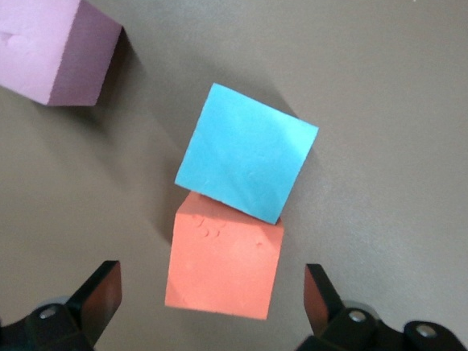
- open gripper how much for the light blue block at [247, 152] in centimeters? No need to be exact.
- 6 cm
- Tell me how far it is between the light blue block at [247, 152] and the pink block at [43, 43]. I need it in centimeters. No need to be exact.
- 12 cm
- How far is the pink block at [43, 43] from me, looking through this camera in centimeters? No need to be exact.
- 16 cm
